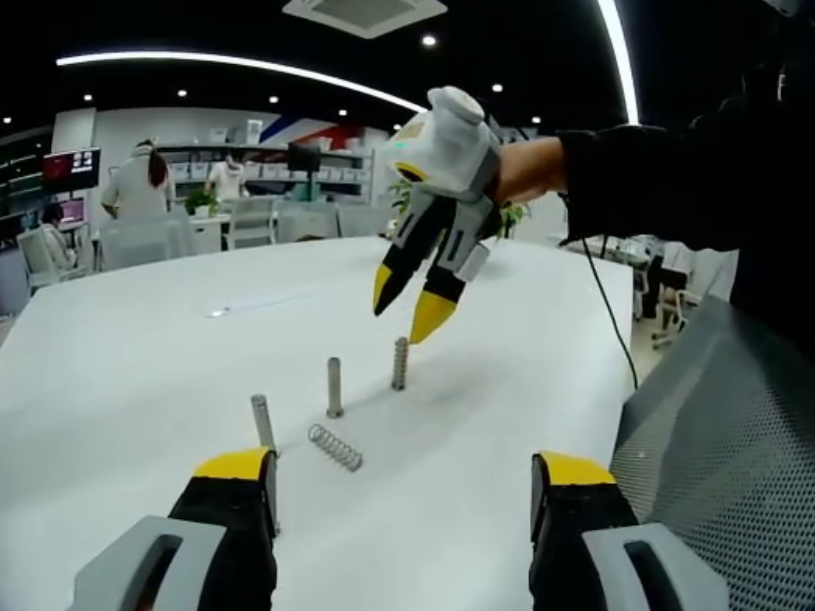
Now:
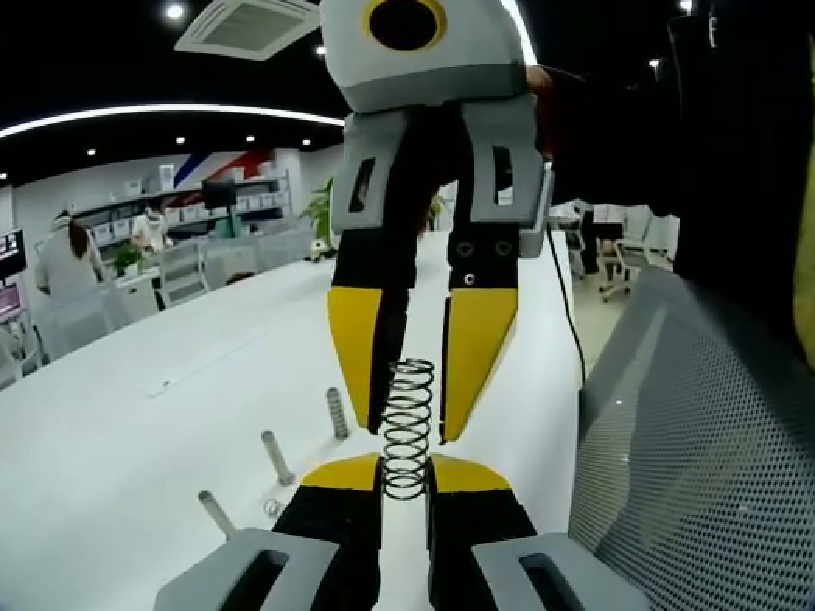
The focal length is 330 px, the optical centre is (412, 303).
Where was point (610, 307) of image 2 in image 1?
[658, 353]
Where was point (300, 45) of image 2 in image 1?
[408, 31]
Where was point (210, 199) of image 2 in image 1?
[293, 162]
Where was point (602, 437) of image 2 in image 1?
[641, 442]
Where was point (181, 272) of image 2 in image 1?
[251, 224]
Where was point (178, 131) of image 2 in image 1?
[272, 90]
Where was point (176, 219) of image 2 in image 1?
[255, 174]
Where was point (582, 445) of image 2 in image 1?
[621, 448]
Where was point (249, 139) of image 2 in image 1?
[342, 112]
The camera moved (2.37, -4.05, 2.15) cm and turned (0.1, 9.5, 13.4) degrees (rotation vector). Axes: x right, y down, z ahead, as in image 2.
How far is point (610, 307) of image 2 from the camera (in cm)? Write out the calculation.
Match in image 1: (658, 353)
Lens distortion: too large to triangulate
Depth by eye ≈ 283.3 cm
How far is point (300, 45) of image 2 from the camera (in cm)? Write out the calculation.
Match in image 1: (408, 31)
Lens distortion: too large to triangulate
Depth by eye ≈ 265.7 cm
